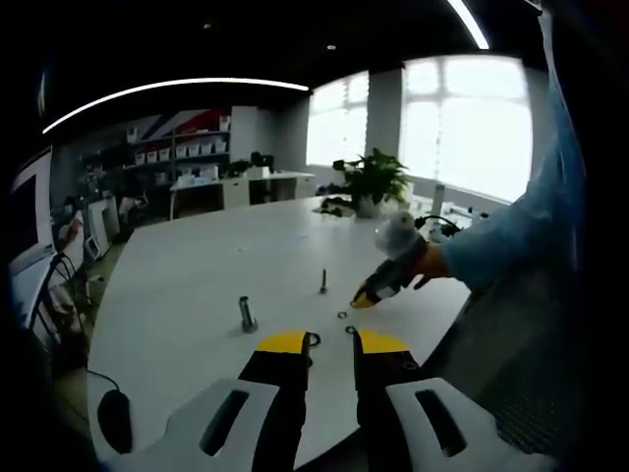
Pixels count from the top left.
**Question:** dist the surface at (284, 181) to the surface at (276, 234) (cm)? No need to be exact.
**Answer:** I'd say 306 cm.

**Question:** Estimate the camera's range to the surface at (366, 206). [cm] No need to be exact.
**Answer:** The depth is 103 cm.

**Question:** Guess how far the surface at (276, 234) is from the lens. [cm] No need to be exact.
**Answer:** It's 77 cm away.

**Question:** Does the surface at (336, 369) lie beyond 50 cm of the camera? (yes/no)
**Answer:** No.

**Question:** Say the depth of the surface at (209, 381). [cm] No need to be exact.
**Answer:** I'd say 22 cm.

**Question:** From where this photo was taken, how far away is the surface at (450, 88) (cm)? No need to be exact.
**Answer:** About 171 cm from the camera.

